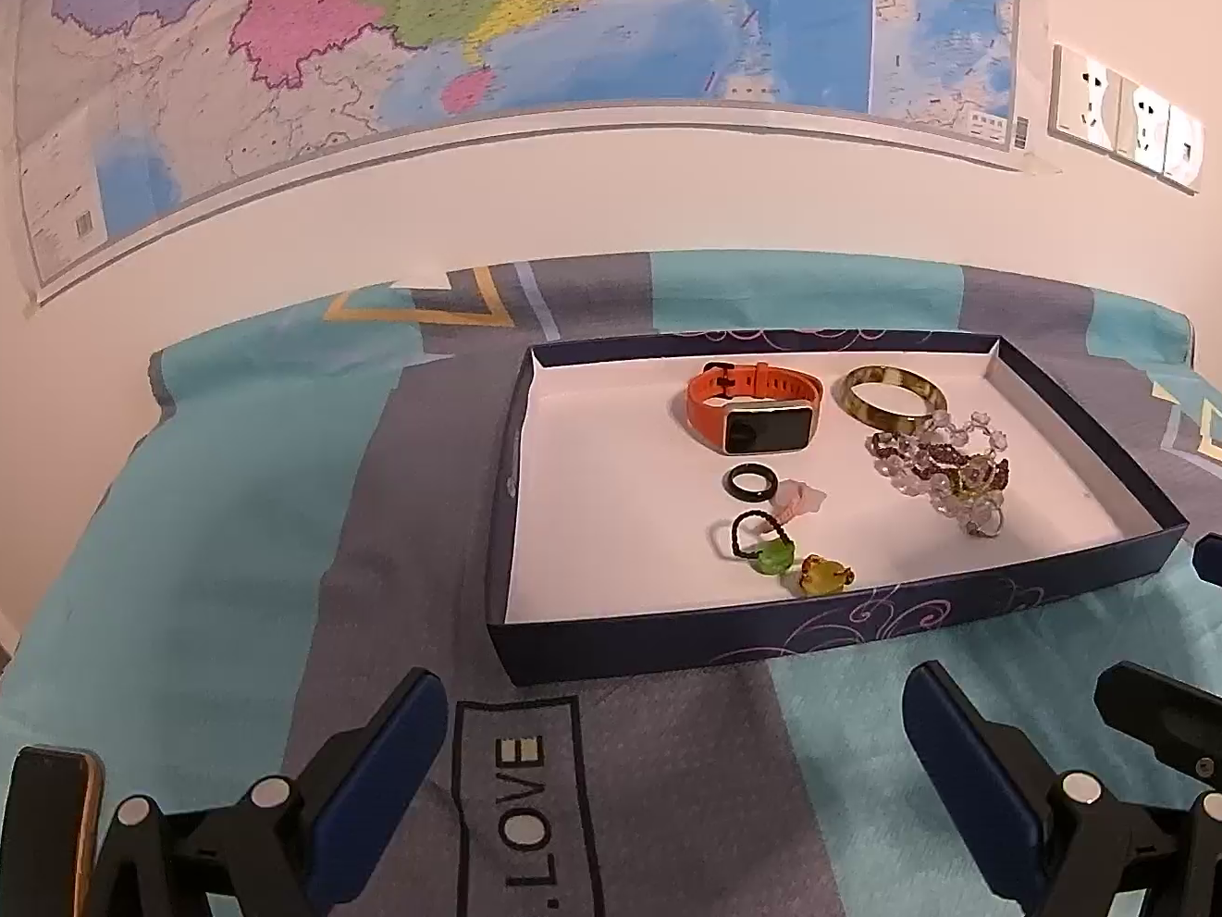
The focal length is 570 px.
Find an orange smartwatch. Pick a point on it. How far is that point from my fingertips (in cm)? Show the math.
Where the fingertips would meet: at (671, 658), depth ≈ 13.1 cm
Orange smartwatch: at (742, 407), depth ≈ 25.0 cm
Ahead = object depth - fingertip depth = 25.0 - 13.1 = 11.9 cm
Right of the fingertips ≈ 3.1 cm
Down from the fingertips ≈ -8.1 cm
Total distance = √(ahead² + right² + down²) = √(11.9² + 3.1² + (-8.1)²) = 14.7 cm
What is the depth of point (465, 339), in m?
0.382
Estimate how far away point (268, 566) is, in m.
0.210
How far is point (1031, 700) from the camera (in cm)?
16.6
